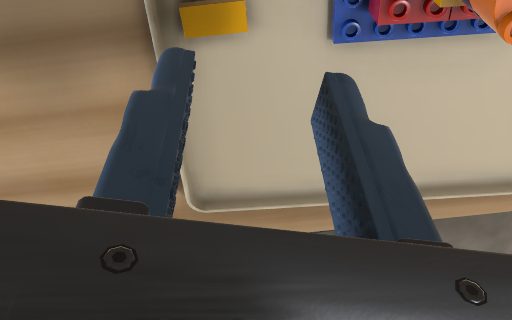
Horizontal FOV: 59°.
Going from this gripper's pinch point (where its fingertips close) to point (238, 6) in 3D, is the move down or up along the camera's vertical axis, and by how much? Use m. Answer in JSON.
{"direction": "up", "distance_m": 0.049}

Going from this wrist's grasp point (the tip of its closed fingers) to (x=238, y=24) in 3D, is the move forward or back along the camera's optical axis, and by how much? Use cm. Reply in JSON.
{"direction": "forward", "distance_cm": 6.9}

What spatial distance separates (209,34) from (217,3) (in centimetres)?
1.6

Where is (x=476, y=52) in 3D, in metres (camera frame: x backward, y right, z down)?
(-0.239, 0.117, -0.057)

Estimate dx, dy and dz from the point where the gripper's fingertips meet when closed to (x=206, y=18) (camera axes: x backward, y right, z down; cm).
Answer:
(-6.6, -2.4, -4.4)

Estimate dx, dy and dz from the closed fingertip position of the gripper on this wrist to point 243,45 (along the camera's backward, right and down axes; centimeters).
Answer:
(-8.2, -0.7, -3.5)

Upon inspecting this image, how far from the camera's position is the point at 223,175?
0.287m

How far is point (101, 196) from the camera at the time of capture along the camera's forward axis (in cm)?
8.5

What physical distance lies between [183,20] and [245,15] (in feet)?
0.099

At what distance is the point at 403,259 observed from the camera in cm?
6.9

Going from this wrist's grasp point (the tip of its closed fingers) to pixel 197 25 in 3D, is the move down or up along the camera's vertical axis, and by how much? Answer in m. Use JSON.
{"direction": "up", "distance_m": 0.041}

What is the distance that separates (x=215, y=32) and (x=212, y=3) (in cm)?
1.4

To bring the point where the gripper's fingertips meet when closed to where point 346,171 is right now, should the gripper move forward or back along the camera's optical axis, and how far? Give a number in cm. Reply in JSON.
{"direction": "back", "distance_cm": 3.8}

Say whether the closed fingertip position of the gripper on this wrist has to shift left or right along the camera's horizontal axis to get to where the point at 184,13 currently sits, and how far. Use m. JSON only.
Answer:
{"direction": "left", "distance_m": 0.034}

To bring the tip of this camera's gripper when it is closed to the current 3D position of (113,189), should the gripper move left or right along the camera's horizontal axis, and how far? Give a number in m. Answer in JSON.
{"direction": "left", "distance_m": 0.027}

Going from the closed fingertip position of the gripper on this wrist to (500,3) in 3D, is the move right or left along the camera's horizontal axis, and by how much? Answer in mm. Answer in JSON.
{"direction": "right", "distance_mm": 72}

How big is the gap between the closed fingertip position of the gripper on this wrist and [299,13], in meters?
0.090

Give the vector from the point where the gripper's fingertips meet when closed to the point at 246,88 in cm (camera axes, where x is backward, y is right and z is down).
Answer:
(-9.8, -0.5, -1.5)

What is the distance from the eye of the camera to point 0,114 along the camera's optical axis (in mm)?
259

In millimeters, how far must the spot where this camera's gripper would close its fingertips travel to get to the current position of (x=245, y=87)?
99
